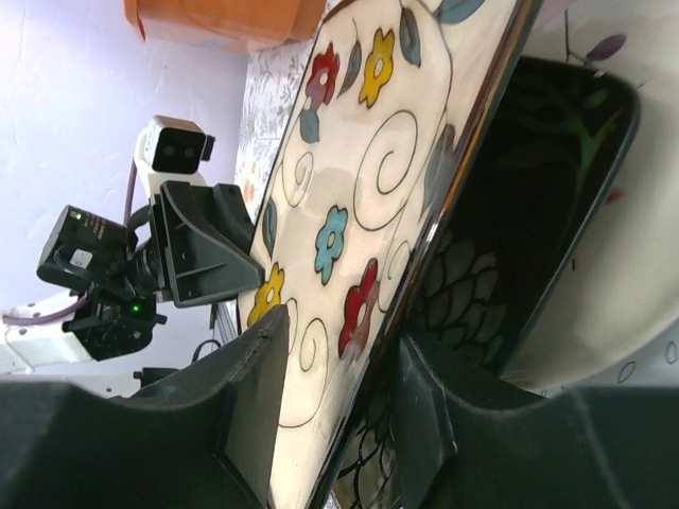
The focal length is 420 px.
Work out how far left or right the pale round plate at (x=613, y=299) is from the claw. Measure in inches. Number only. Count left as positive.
-3.6
